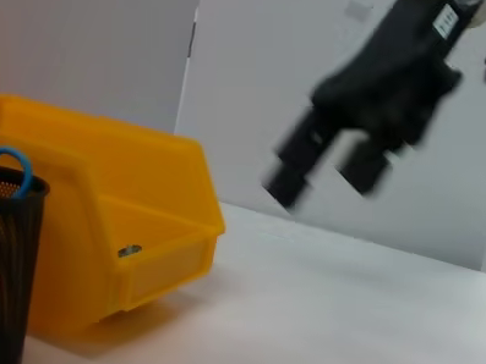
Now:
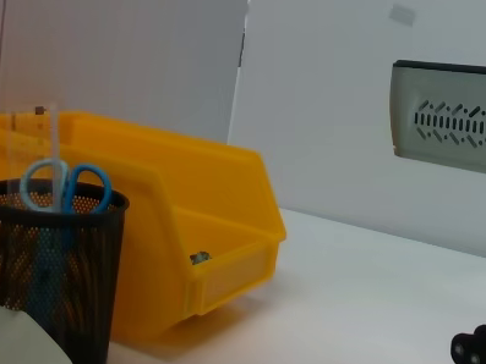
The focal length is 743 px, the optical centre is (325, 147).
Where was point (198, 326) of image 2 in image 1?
[127, 323]
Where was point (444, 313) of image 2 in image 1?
[388, 313]
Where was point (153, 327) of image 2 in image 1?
[75, 323]
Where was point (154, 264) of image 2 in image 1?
[78, 255]
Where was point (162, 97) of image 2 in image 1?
[103, 85]
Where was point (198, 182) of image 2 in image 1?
[134, 172]
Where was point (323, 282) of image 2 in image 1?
[265, 280]
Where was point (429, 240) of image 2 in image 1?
[377, 239]
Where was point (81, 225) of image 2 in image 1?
out of view
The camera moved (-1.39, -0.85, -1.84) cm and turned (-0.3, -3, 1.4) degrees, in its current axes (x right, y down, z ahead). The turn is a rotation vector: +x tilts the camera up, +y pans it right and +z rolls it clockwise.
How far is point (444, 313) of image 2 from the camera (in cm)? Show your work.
In image 1: (388, 313)
Lens distortion: small
Without the rotation = (388, 313) rotated by (0.3, 3, -1.4) degrees = (431, 308)
Disparity in x = 431 - 444 = -13 px
Pixels from centre = 431 - 325 = 106 px
Depth = (focal length · move right - pixels from centre · move ahead) / disparity = (743 · (-1.39) - 106 · (-1.84)) / (-13) = (-1032.77 - (-195.04)) / (-13) = -837.73 / (-13) = 64.4 cm
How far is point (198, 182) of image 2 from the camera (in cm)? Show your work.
In image 1: (134, 172)
Lens distortion: small
Without the rotation = (134, 172) rotated by (0.3, 3, -1.4) degrees = (176, 172)
Disparity in x = 176 - 198 = -22 px
Pixels from centre = 176 - 325 = -149 px
Depth = (focal length · move right - pixels from centre · move ahead) / disparity = (743 · (-1.39) - (-149) · (-1.84)) / (-22) = (-1032.77 - 274.16) / (-22) = -1306.93 / (-22) = 59.4 cm
